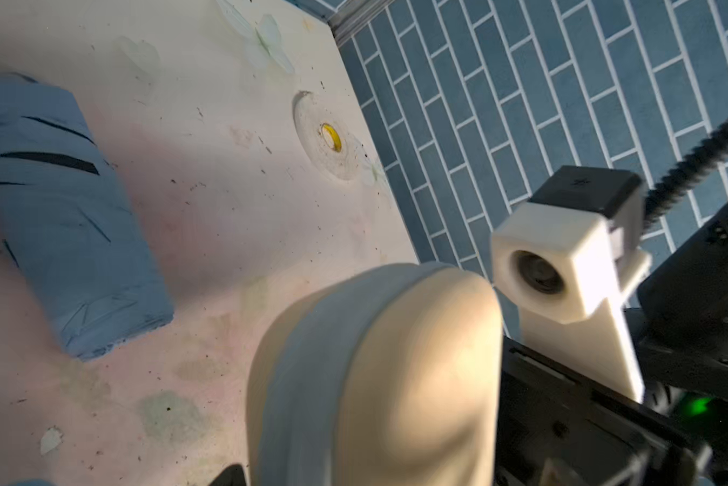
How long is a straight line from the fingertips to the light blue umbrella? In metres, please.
0.23
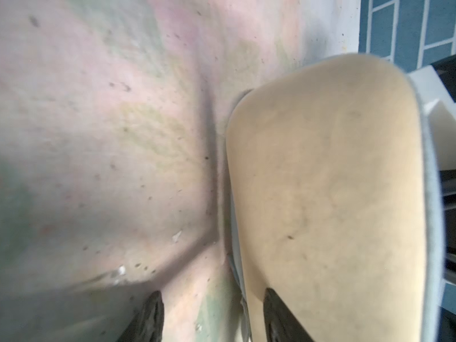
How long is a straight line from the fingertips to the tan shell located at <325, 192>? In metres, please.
0.07
